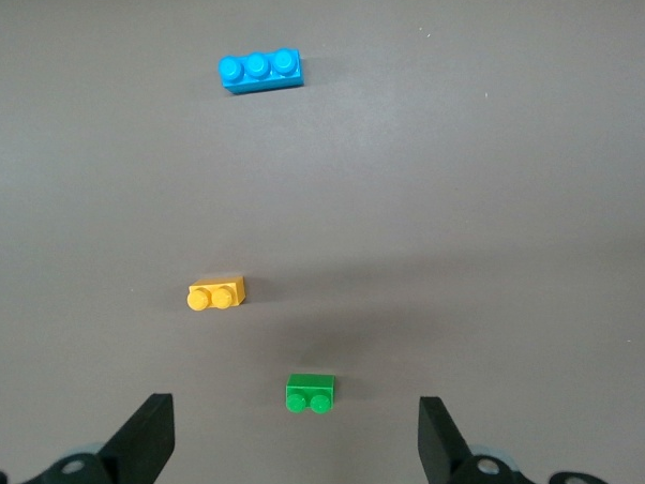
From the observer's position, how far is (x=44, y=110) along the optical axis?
1.799ft

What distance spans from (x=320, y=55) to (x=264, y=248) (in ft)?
0.847

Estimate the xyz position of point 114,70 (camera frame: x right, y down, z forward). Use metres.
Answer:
(-0.269, -0.222, 0.536)

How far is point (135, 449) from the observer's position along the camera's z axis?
0.391 feet

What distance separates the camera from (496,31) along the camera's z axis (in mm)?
505

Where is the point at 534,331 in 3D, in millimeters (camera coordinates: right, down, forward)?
(287, 122, 557)

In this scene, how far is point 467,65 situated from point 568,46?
0.122 m

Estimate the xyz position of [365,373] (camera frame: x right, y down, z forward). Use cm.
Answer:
(6.1, 18.4, 58.0)

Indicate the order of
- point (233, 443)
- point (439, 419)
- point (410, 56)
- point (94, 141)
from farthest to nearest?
1. point (233, 443)
2. point (94, 141)
3. point (410, 56)
4. point (439, 419)

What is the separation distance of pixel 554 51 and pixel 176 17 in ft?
1.543

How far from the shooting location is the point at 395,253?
0.552m

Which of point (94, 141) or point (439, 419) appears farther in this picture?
point (94, 141)

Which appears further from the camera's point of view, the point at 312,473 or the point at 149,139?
the point at 312,473

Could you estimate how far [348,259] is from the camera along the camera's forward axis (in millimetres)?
557

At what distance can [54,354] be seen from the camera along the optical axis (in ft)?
1.972

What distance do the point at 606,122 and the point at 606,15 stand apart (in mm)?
124

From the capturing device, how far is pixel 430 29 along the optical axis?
50.9 centimetres

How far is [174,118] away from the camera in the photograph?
0.541 m

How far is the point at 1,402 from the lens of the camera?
2.025 ft

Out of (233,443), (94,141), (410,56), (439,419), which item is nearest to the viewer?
(439,419)

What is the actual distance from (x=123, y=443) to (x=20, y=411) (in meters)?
0.672

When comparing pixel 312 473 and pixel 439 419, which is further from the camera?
pixel 312 473

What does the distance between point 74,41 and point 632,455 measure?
942 millimetres
